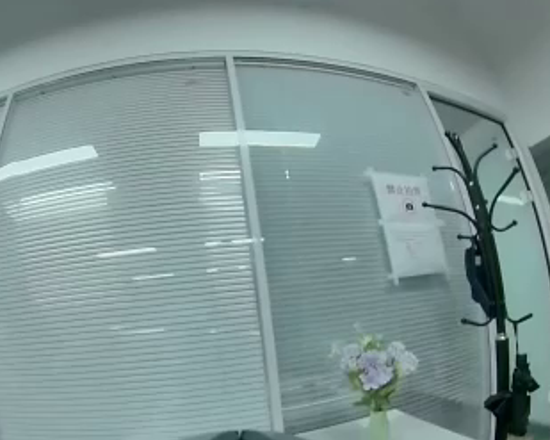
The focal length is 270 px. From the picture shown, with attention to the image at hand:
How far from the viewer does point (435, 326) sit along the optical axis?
3.223ft

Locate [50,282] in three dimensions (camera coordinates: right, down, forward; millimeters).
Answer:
(-759, 166, 712)

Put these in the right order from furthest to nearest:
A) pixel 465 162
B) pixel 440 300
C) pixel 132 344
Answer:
pixel 440 300 → pixel 465 162 → pixel 132 344

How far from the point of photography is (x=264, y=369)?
77.3 cm

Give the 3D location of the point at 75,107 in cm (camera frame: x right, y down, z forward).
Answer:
(-82.0, -54.3, 99.9)

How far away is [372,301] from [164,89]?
120.4cm

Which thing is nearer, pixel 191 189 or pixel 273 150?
pixel 191 189

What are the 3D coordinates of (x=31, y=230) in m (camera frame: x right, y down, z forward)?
(-0.874, -0.022, 0.762)

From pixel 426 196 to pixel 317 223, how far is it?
1.849 feet

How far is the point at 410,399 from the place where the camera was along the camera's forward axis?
847 mm

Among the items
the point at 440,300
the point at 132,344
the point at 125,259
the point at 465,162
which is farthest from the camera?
the point at 440,300

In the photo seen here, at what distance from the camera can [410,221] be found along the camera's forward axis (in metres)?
1.11

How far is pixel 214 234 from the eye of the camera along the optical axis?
2.980ft

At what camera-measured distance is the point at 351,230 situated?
1.04 metres

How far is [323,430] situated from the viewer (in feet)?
2.35

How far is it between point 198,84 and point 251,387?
4.050 ft

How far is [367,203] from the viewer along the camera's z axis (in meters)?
1.10

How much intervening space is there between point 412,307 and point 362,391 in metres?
0.56

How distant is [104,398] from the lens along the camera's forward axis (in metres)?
0.61

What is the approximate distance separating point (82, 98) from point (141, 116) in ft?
1.04

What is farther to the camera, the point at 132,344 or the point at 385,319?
the point at 385,319

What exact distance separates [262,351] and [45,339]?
0.75 meters

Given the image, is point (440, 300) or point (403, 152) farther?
point (403, 152)
